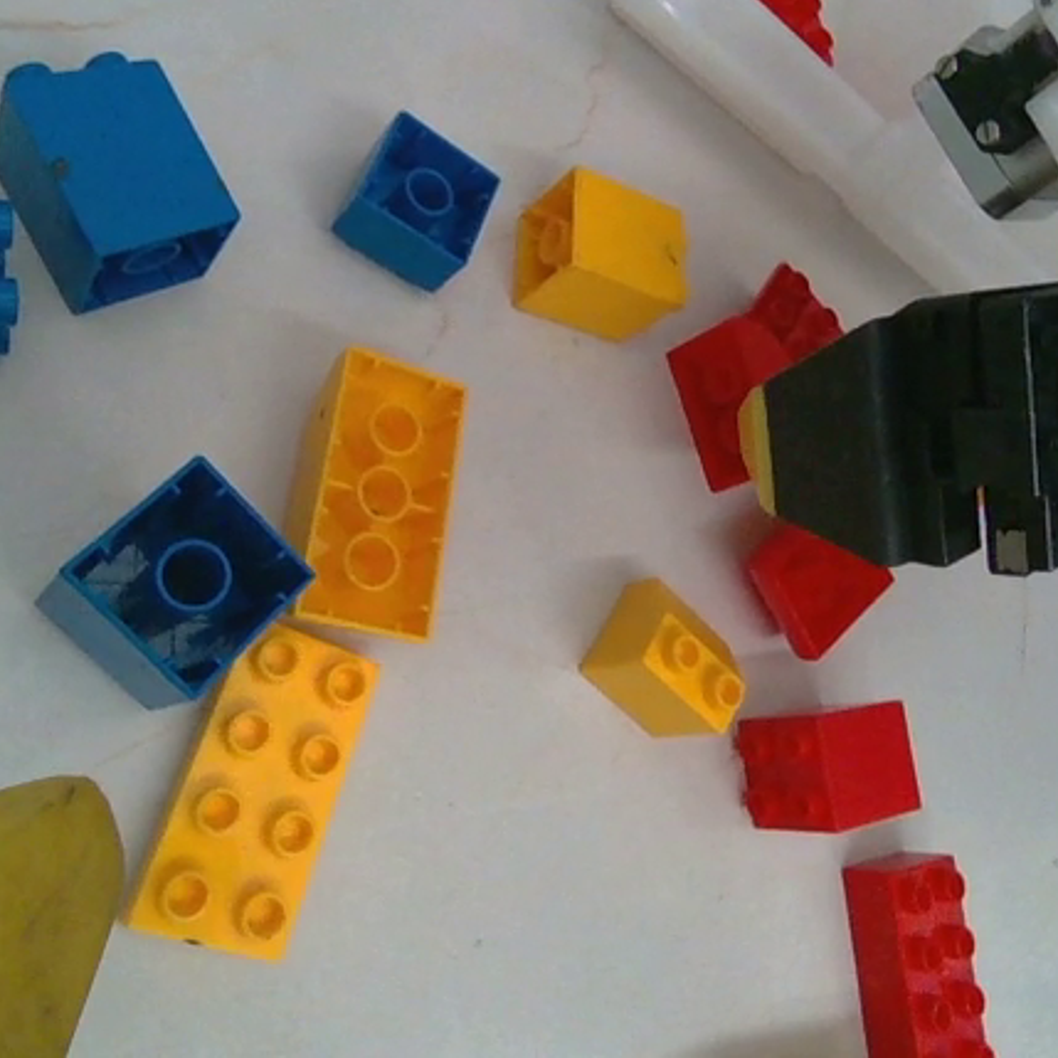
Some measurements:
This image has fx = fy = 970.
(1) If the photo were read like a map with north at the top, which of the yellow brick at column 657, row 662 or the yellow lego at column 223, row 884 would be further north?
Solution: the yellow brick
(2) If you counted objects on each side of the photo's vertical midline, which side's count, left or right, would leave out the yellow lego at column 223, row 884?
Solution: right
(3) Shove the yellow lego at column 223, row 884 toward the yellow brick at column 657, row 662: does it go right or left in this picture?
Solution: right
